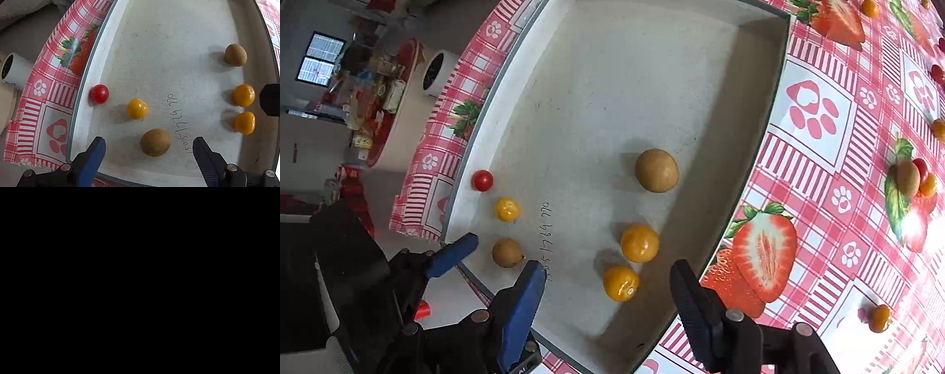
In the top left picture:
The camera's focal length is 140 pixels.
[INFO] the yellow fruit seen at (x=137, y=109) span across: 2.0 centimetres
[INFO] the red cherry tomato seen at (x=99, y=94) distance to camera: 13.9 centimetres
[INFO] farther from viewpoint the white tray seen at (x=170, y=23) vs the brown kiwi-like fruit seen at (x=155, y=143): The white tray
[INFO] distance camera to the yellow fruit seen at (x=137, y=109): 13.1 centimetres
